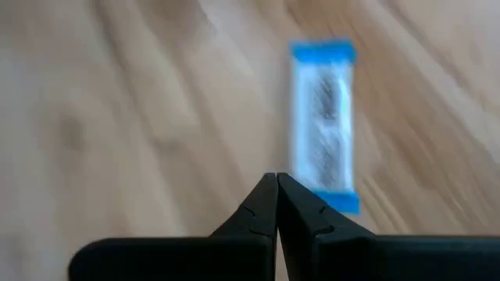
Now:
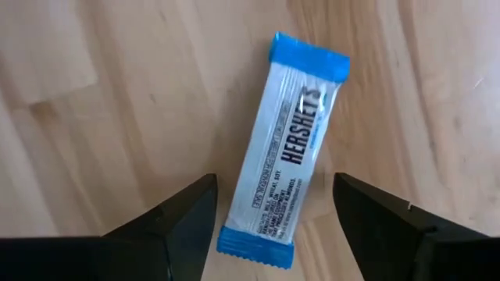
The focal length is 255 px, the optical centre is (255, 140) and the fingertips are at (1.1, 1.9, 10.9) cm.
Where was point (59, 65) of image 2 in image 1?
[172, 112]
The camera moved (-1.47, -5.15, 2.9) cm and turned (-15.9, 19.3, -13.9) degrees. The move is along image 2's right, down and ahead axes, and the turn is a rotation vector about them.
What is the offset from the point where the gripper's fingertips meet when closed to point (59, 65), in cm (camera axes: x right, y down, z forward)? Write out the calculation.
Same point in image 1: (172, 112)
Lens distortion: small
Corrected for the turn = (172, 112) rotated by (15.9, -19.3, 13.9) degrees = (69, -16)
Shift in y = -16 - 65 = -81 px
Pixels from centre = -16 - 140 = -156 px
Depth = (focal length * move down - pixels from centre * move ahead) / shift = (255 * (-5.15) - (-156) * 2.9) / (-81) = (-1313.25 - (-452.4)) / (-81) = -860.85 / (-81) = 10.6 cm
Right of the camera: about -8.3 cm
Down from the camera: about -3.2 cm
Offset = (right, down, depth) - fingertips = (-8.3, -3.2, 10.6) - (1.1, 1.9, 10.9) = (-9.4, -5.1, -0.3) cm
Between the fingers? no
